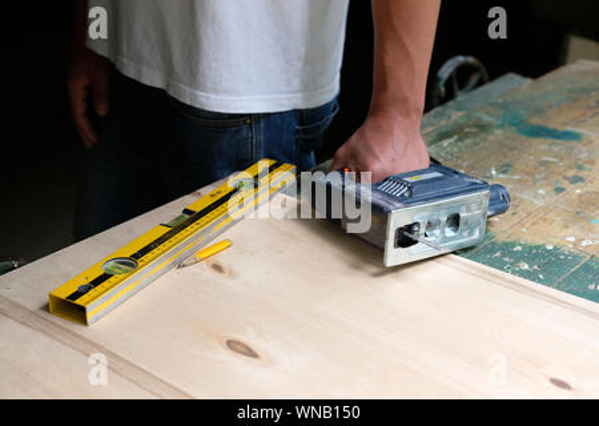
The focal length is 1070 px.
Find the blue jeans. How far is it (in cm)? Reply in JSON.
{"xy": [181, 151], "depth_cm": 154.5}
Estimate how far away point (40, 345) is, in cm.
114.8
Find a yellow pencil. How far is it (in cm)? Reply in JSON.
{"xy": [206, 253], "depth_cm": 129.7}
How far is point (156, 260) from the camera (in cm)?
125.4
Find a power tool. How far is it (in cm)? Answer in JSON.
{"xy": [411, 209], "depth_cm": 127.3}
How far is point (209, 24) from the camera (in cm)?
142.7
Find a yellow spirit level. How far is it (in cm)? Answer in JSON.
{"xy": [167, 245], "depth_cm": 128.9}
